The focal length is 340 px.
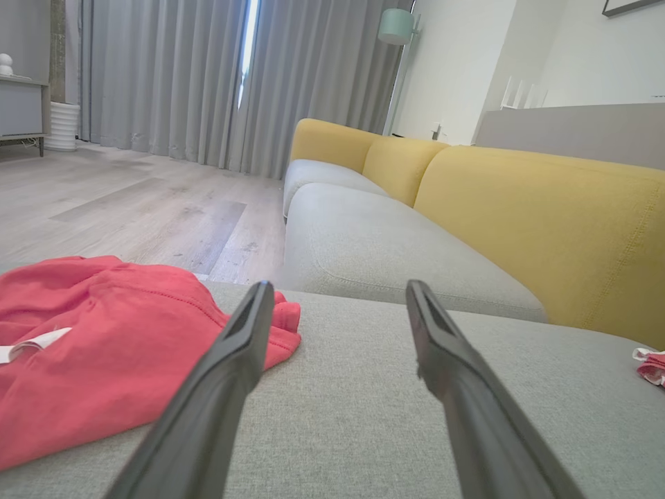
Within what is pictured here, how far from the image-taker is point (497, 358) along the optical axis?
372 millimetres

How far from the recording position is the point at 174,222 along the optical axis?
170.9 cm

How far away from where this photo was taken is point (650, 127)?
943 mm

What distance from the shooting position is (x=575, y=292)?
737 millimetres

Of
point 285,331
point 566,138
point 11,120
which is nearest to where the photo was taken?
point 285,331

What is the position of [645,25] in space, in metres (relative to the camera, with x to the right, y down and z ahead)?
(1.221, -0.880, 1.262)

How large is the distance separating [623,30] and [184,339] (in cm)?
197.7

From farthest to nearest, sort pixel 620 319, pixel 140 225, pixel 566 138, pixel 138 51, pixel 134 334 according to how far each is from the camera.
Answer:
pixel 138 51 > pixel 140 225 > pixel 566 138 > pixel 620 319 > pixel 134 334

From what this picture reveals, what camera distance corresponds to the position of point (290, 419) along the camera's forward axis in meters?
0.236

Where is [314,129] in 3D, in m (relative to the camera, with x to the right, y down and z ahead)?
(-0.145, -0.959, 2.766)

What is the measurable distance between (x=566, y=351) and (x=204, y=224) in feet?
5.489

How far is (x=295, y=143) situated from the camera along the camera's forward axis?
2.836 metres

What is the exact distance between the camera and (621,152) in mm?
1018

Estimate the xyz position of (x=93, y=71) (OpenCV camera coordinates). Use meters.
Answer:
(-2.199, -1.648, 3.131)

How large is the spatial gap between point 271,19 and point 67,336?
147.50 inches

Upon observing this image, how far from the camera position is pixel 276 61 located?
3.330 metres

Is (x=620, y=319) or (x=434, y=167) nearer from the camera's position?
(x=620, y=319)

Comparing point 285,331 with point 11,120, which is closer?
point 285,331

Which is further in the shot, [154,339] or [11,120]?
[11,120]

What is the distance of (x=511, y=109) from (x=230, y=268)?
4.907ft

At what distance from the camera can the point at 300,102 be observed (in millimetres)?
3477

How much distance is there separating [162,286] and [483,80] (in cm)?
209.4

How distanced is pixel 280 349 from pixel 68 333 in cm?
15.1
